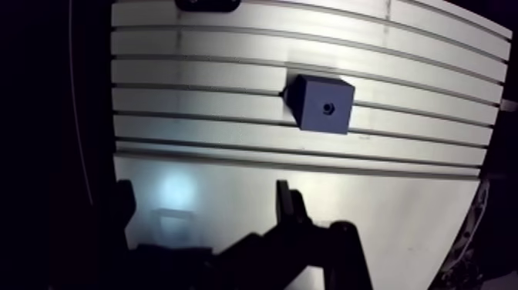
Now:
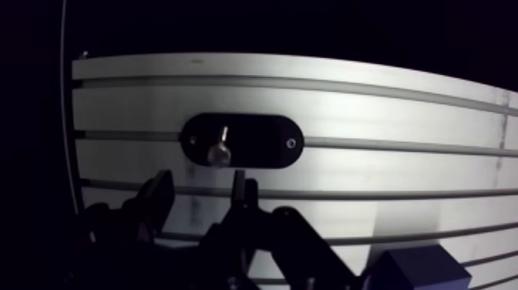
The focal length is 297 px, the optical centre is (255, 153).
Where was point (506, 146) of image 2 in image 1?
[391, 19]
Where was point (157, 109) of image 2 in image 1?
out of view
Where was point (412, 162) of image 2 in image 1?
[312, 16]
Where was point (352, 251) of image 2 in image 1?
[275, 71]
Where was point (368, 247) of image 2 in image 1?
[285, 69]
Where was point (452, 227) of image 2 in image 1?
[348, 67]
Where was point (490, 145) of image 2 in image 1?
[378, 16]
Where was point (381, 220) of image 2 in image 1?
[293, 52]
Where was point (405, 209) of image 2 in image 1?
[310, 46]
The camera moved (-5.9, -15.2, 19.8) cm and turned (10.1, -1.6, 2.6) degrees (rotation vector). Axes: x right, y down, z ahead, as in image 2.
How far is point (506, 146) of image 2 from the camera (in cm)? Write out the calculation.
Match in image 1: (391, 19)
Lens distortion: too large to triangulate
Depth by eye ≈ 25.6 cm
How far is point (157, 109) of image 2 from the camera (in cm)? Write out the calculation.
Match in image 1: out of view, so can't triangulate
Depth by eye ≈ 25.0 cm
